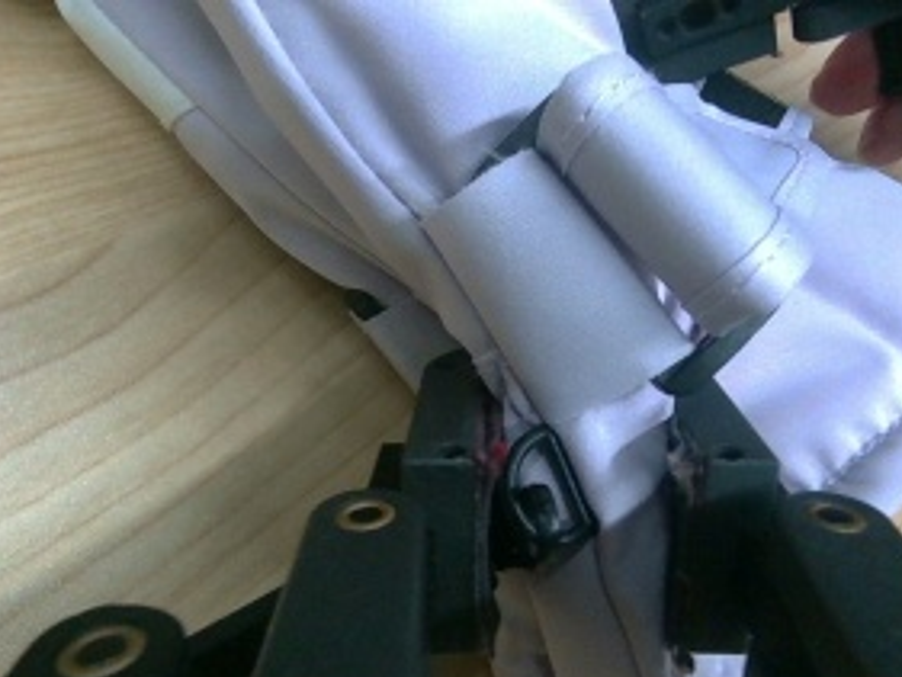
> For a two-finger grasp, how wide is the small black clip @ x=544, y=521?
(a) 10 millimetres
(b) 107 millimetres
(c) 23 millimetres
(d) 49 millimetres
a
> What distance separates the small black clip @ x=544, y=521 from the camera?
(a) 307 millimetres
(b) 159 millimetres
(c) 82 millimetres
c
